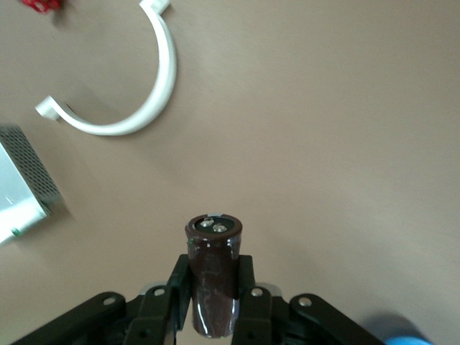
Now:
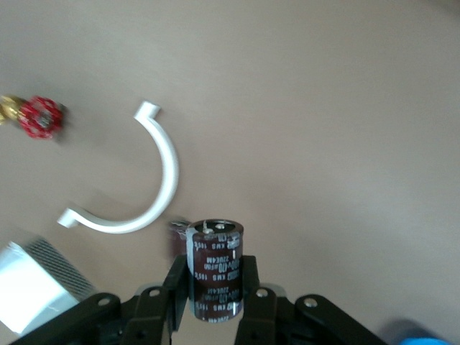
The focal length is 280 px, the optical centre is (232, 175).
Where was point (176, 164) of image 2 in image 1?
[174, 72]
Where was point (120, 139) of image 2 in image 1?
[120, 32]
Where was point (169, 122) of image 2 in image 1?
[176, 23]
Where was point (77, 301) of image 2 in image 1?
[35, 197]
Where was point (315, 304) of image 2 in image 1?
on the gripper
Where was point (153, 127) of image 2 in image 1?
[158, 23]
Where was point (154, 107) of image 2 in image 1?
[164, 1]
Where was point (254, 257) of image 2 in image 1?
on the gripper
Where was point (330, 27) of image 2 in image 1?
out of view
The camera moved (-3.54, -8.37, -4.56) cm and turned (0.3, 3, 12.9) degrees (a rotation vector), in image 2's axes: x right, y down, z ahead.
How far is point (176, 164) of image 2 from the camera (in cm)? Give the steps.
Same point in image 1: (174, 72)
Lens distortion: small
With the camera's turn undone = (174, 72) rotated by (-0.3, -3, -12.9) degrees = (137, 90)
Parallax in y = 90 - 164 = -74 px
Pixels from centre = 90 - 175 = -85 px
Depth = (focal length × move down - pixels from centre × move ahead) / parallax = (280 × (-8.37) - (-85) × (-4.56)) / (-74) = (-2343.6 - 387.6) / (-74) = -2731.2 / (-74) = 36.9 cm
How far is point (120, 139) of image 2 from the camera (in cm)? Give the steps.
Same point in image 1: (120, 32)
Lens distortion: small
With the camera's turn undone = (120, 32) rotated by (-0.3, -3, -12.9) degrees = (73, 61)
Parallax in y = 61 - 139 = -78 px
Pixels from centre = 61 - 175 = -114 px
Depth = (focal length × move down - pixels from centre × move ahead) / parallax = (280 × (-8.37) - (-114) × (-4.56)) / (-78) = (-2343.6 - 519.84) / (-78) = -2863.44 / (-78) = 36.7 cm
